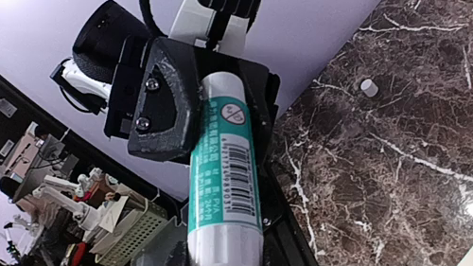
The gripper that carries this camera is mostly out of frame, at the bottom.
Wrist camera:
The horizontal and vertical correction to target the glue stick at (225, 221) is 0.00 meters right and 0.02 meters up.
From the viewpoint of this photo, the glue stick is 0.08 meters away.
